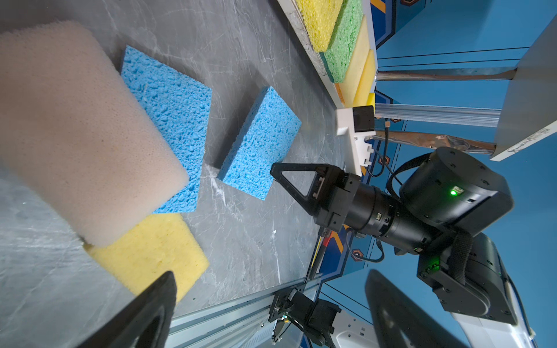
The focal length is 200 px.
### Should a stitched panorama frame go on the right or left edge to reveal more space on the pale tan sponge seen at (x=84, y=145)'s side of the gripper?
Left

### Suppose you skip the pale tan sponge seen at (x=84, y=145) except when it is nearer the camera than the pale yellow sponge seen at (x=322, y=18). Do you skip the pale tan sponge seen at (x=84, y=145)?
No

### Trimming the image upward from its lower edge, which of the pale tan sponge seen at (x=84, y=145) or the pale yellow sponge seen at (x=322, y=18) is the last to be trimmed off?
The pale yellow sponge

### If the gripper swept sideways toward the blue sponge seen at (x=175, y=98), which of its sides, right or left, would the gripper reach last, as seen from the camera?
Left

### If a sheet were pulled sideways across the picture so it covered the pale yellow sponge seen at (x=322, y=18) before the blue sponge seen at (x=175, y=98), which side would it come from, right or left?
Right

### Would a left-to-right scan of this photo reach the pale tan sponge seen at (x=84, y=145) before the pale yellow sponge seen at (x=322, y=18)?
Yes

